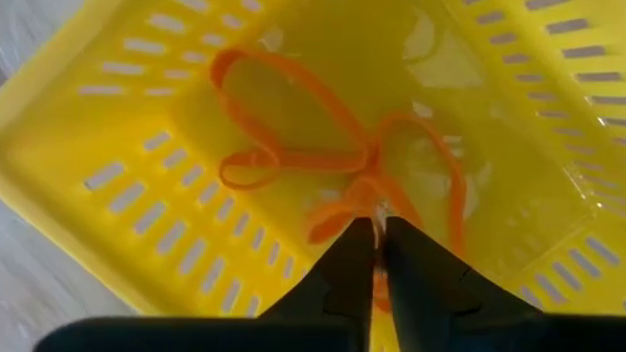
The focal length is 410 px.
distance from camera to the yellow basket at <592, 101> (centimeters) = 9.3
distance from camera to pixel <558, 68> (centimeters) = 9.6
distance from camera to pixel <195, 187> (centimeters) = 12.0
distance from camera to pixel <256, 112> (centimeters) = 12.8
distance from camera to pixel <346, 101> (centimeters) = 12.6
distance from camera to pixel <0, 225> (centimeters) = 14.6
